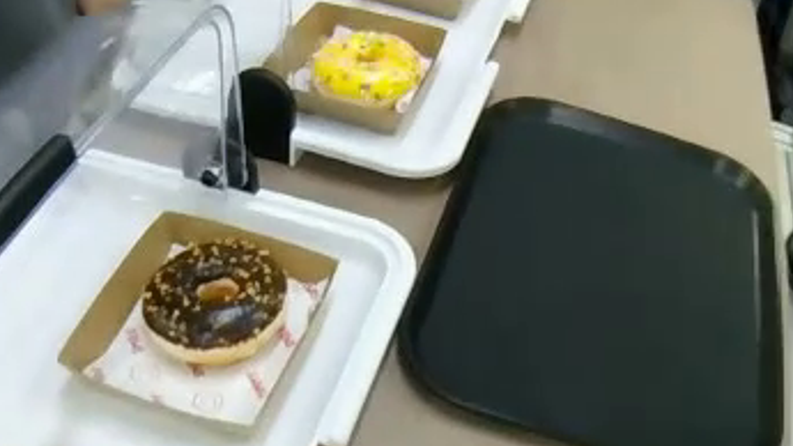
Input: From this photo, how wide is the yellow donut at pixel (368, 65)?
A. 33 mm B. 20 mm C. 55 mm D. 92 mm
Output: D
